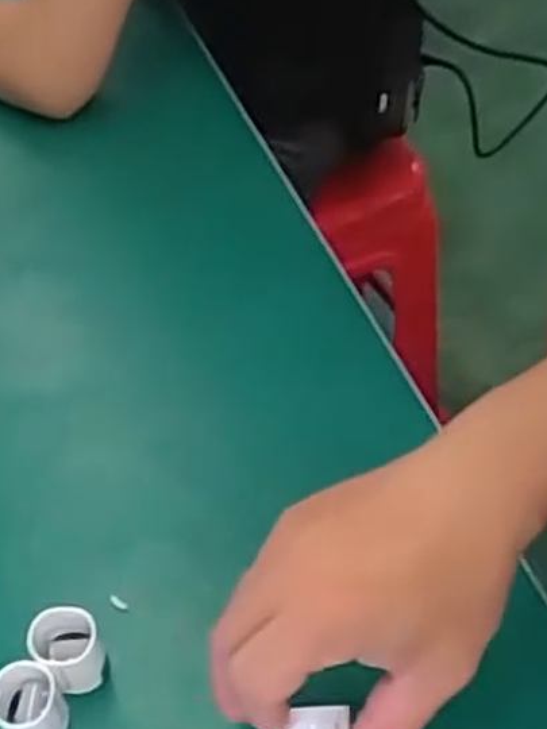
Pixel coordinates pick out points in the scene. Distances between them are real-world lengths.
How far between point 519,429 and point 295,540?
94 millimetres

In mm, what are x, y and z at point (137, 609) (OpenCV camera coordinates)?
(-67, 121, 459)

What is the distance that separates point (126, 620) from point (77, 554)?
44mm

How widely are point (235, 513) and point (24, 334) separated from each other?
0.594 feet

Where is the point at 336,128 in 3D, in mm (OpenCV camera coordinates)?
(60, -233, 1001)

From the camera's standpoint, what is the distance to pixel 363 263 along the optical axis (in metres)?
1.120

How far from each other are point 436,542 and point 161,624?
0.166 meters

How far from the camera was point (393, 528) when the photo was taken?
1.142 feet

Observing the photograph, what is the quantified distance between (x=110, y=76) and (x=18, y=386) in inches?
12.27

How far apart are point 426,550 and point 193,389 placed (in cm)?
25.7

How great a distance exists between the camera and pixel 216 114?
2.455 ft

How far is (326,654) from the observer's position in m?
0.341

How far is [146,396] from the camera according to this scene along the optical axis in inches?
22.24

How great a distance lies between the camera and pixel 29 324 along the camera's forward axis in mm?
589

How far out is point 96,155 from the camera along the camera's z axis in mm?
705

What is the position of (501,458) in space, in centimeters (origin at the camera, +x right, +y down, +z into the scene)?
(8.3, 3.5, 36.3)

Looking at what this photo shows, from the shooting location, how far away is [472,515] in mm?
353

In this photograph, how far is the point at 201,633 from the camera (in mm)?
451
